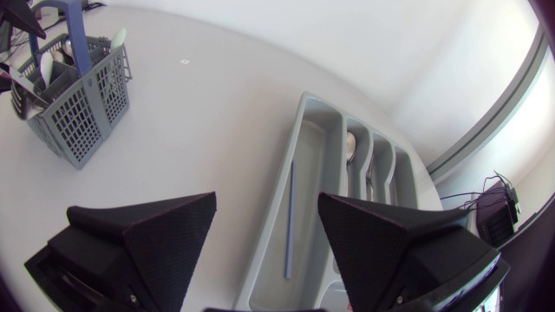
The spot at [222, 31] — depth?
approx. 0.535 meters
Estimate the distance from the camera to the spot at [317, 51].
approx. 0.562 meters
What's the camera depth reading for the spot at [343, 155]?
approx. 0.282 meters
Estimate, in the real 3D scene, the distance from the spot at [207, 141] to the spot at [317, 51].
approx. 0.472 meters
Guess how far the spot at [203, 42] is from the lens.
approx. 0.457 meters
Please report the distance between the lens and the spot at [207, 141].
approx. 0.285 meters
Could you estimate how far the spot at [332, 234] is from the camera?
approx. 0.091 meters
